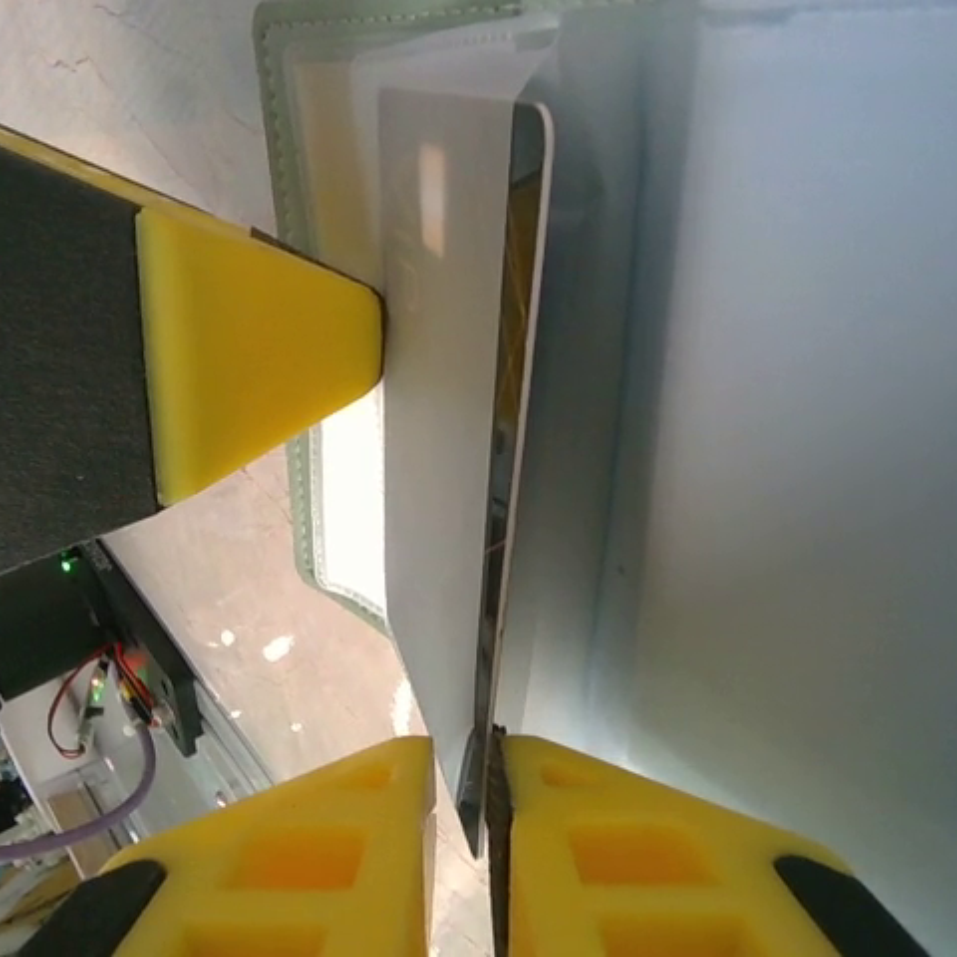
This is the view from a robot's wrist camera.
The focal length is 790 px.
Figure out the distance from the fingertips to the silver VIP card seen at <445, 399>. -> 46 mm
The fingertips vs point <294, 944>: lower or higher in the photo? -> higher
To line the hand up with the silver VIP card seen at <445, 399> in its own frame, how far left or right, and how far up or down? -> left by 2 mm, then up by 38 mm
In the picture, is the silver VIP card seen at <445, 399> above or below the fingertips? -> above
